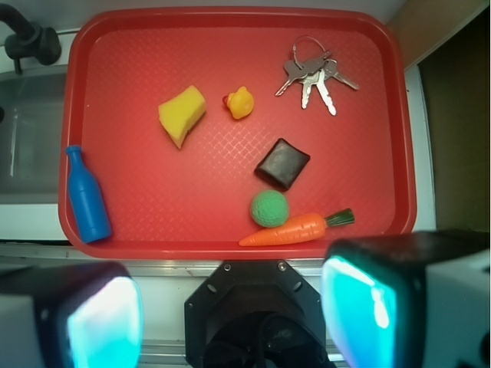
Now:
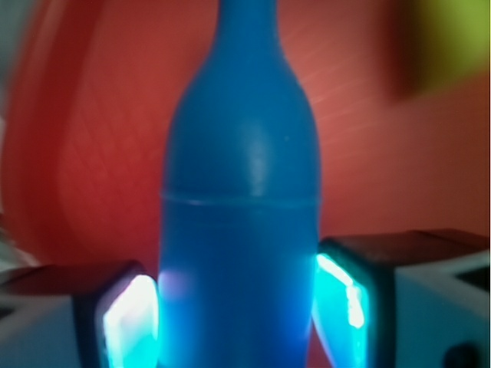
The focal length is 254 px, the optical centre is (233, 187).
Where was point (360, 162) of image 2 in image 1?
[178, 174]
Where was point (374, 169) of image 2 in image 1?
[184, 174]
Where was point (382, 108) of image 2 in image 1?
[177, 152]
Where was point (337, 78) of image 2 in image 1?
[157, 149]
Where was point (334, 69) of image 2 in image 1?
[155, 146]
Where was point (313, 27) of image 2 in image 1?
[142, 135]
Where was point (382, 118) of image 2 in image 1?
[179, 156]
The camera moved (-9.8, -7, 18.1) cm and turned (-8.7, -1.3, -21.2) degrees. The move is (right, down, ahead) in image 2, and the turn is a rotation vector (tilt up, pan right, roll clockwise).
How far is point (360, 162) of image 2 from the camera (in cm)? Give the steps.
Match in image 1: (178, 174)
Lens distortion: small
Corrected for the turn = (178, 174) rotated by (8.7, 1.3, 21.2) degrees = (198, 117)
Disparity in x = 198 - 360 = -162 px
Pixels from centre = 198 - 233 = -35 px
Depth = (focal length * move right - pixels from centre * move ahead) / disparity = (254 * (-9.8) - (-35) * 18.1) / (-162) = (-2489.2 - (-633.5)) / (-162) = -1855.7 / (-162) = 11.5 cm
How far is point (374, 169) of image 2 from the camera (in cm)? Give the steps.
Match in image 1: (184, 174)
Lens distortion: small
Corrected for the turn = (184, 174) rotated by (8.7, 1.3, 21.2) degrees = (204, 119)
Disparity in x = 204 - 374 = -170 px
Pixels from centre = 204 - 233 = -29 px
Depth = (focal length * move right - pixels from centre * move ahead) / disparity = (254 * (-9.8) - (-29) * 18.1) / (-170) = (-2489.2 - (-524.9)) / (-170) = -1964.3 / (-170) = 11.6 cm
